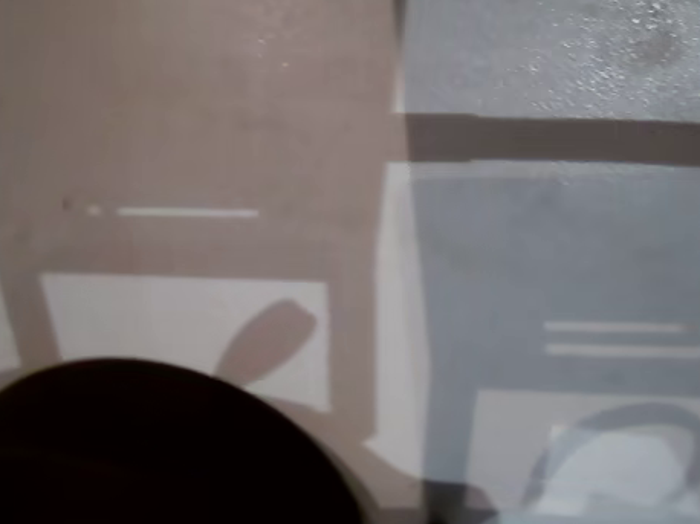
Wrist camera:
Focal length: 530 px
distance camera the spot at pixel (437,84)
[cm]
Maybe 6.4 centimetres.
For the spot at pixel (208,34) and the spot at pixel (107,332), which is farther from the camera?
The spot at pixel (107,332).
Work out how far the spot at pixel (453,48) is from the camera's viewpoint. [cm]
About 6.2 centimetres.
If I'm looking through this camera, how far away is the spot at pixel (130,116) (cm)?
About 7.3 centimetres.
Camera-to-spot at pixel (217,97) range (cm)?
About 7.0 centimetres.
